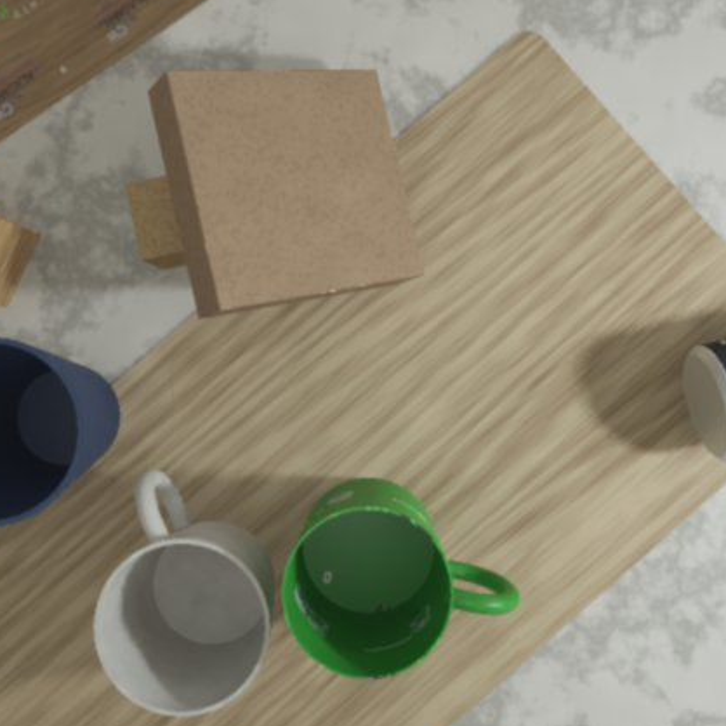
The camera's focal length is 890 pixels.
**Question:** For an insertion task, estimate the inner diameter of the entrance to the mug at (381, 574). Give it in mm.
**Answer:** approximately 78mm

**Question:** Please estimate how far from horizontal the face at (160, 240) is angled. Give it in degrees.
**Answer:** approximately 0 deg

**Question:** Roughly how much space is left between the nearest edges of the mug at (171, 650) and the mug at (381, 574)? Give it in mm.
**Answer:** approximately 10mm

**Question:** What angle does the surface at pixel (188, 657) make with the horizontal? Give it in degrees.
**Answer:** approximately 84 deg

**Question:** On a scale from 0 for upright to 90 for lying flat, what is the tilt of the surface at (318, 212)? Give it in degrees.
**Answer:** approximately 56 deg

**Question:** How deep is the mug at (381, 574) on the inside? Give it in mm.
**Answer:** approximately 102mm

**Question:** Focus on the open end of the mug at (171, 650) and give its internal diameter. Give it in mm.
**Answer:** approximately 81mm

